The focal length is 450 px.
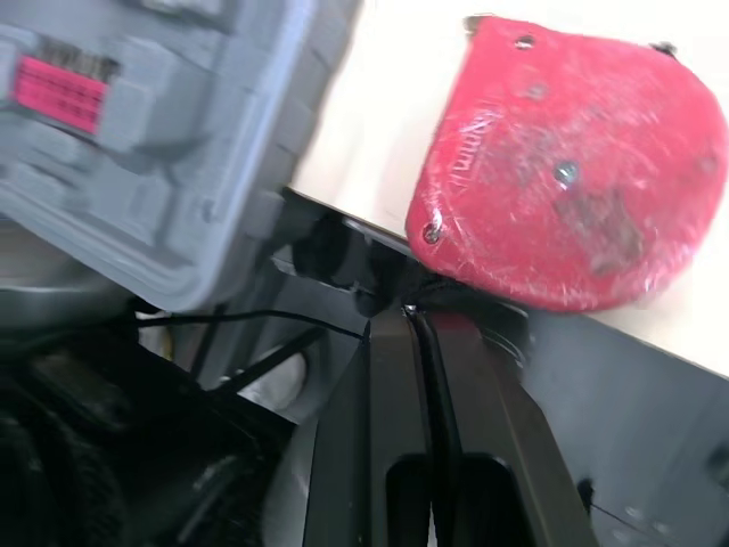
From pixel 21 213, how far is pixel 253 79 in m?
0.096

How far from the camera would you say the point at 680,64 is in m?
0.083

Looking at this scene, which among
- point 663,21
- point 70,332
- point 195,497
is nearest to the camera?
point 663,21

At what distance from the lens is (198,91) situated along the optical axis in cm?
13.4

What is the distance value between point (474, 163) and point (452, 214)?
0.037 feet

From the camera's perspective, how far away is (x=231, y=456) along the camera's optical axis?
0.688ft

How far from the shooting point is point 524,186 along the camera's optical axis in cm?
8.6

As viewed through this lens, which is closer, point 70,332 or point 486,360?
point 486,360

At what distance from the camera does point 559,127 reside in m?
0.085

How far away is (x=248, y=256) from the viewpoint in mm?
126

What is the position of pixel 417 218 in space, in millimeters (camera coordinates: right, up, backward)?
(11, 12, -93)

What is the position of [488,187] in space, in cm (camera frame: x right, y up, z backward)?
(2.4, 1.7, -8.8)

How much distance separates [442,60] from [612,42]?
4.6cm

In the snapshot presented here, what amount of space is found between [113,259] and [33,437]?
0.098 m

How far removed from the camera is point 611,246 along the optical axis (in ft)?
0.272

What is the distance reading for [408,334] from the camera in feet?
0.287

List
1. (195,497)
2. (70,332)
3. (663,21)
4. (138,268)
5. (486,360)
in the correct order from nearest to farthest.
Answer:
(486,360), (663,21), (138,268), (195,497), (70,332)

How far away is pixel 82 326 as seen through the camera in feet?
0.825

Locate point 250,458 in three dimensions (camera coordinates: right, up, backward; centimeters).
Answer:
(-5.6, -8.9, -21.5)

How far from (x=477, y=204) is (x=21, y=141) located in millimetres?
171

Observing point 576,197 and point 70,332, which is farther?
point 70,332
